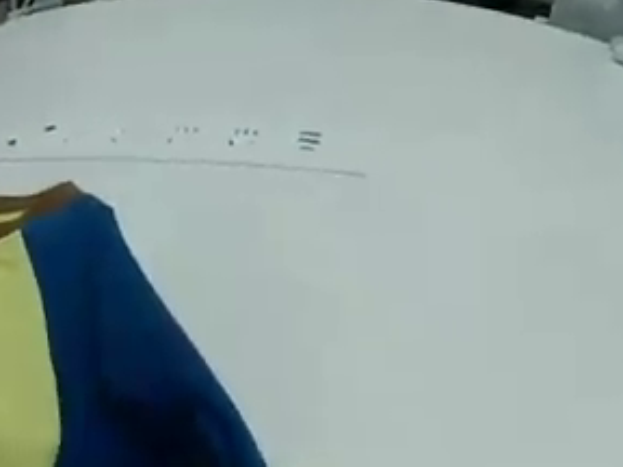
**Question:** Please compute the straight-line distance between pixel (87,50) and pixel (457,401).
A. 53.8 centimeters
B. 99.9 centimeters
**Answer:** A. 53.8 centimeters

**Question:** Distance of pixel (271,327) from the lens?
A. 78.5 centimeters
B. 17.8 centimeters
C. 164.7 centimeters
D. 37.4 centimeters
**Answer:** B. 17.8 centimeters

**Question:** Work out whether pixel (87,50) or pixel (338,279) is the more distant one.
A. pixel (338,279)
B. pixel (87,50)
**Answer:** B. pixel (87,50)

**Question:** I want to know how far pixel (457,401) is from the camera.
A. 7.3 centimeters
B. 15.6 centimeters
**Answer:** B. 15.6 centimeters

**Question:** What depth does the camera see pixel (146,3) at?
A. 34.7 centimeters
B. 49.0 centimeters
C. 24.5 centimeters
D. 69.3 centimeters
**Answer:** D. 69.3 centimeters

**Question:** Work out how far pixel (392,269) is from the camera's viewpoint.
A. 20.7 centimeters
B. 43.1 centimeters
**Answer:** A. 20.7 centimeters

